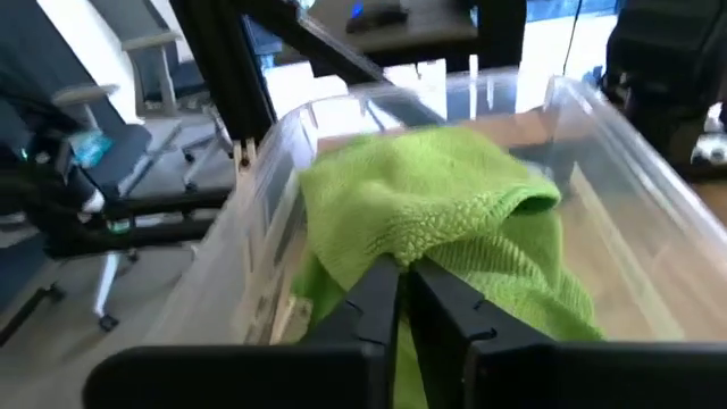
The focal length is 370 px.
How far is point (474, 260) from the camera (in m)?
0.111
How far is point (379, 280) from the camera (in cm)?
8.4
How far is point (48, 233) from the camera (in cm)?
38.6
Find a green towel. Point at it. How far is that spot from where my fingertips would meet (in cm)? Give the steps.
Where the fingertips would meet: pixel (406, 268), depth ≈ 10.9 cm
Green towel: pixel (415, 194), depth ≈ 12.4 cm
Forward = object depth − fingertip depth = 12.4 − 10.9 = 1.5 cm
Right of the fingertips ≈ 0.4 cm
Down from the fingertips ≈ -2.2 cm
Distance = √(forward² + right² + down²) = √(1.5² + 0.4² + (-2.2)²) = 2.7 cm
